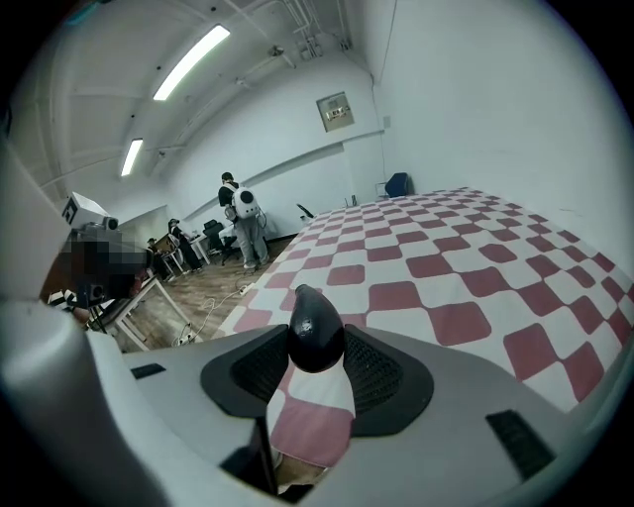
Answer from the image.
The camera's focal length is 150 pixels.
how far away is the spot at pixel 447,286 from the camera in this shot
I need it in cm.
roughly 20.3 cm

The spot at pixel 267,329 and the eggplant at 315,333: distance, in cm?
roughly 3.4 cm

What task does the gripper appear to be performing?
The gripper appears to be grasping or moving a dark, glossy, elongated object above the table.

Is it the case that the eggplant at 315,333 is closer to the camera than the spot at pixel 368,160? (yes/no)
yes

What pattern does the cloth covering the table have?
A red and white checkered pattern.

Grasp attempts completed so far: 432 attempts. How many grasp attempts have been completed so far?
A total of 432 grasp attempts have been completed so far.

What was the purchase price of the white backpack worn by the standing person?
The price of the backpack cannot be determined from the photo.

